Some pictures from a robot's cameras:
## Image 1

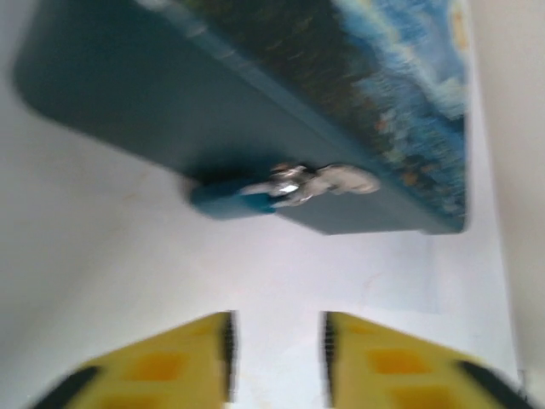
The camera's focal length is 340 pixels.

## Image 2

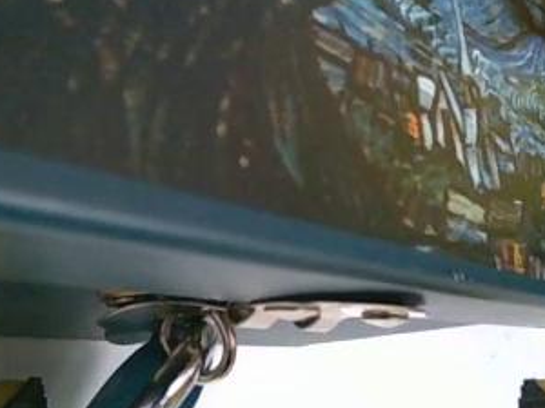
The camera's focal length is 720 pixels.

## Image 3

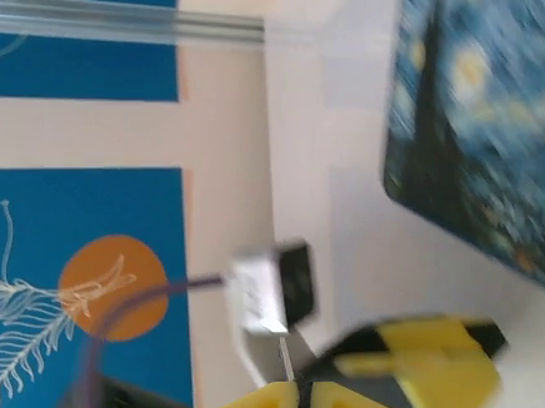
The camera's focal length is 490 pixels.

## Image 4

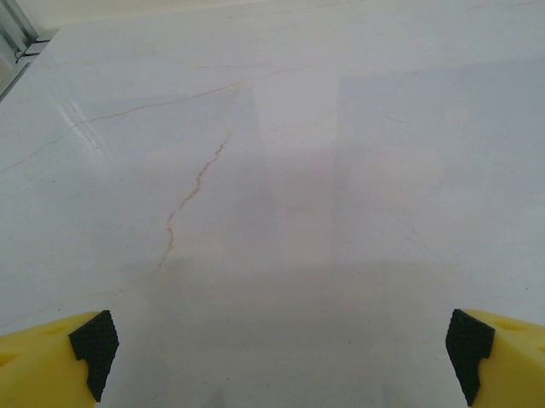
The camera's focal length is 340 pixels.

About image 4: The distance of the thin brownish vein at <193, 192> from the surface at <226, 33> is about 20 cm.
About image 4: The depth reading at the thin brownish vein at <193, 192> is 20 cm.
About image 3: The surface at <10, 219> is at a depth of 74 cm.
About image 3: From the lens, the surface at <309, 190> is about 59 cm away.
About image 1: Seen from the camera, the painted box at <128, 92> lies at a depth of 8 cm.
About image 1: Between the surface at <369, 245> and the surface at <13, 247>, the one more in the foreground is the surface at <13, 247>.
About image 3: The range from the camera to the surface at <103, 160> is 78 cm.
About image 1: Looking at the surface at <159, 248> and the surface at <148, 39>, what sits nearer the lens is the surface at <148, 39>.
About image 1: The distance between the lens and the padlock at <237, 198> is 12 cm.
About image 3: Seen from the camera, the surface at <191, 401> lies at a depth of 77 cm.
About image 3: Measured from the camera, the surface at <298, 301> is 25 cm away.
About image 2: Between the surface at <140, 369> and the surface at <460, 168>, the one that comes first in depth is the surface at <460, 168>.
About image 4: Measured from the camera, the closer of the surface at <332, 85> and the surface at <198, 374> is the surface at <198, 374>.
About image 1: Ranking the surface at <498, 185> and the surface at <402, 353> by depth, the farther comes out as the surface at <498, 185>.
